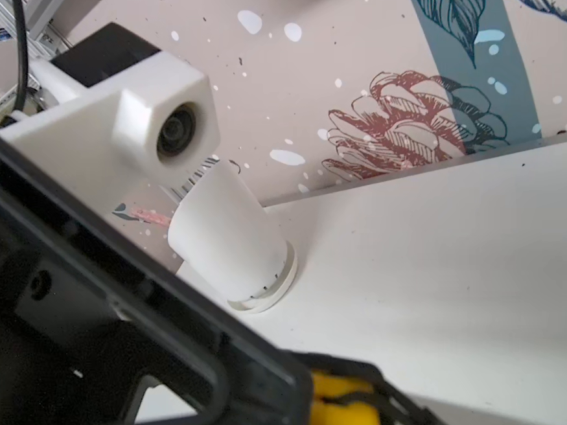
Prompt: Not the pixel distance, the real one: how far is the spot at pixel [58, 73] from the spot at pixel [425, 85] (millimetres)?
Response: 479

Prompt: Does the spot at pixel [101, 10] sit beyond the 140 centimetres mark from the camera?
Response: No.

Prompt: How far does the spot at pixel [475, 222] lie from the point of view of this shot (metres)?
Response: 0.446

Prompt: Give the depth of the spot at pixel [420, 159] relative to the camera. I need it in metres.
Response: 0.606

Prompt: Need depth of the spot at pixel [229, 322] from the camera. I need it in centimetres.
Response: 7.1

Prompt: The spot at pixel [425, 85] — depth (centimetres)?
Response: 54.4

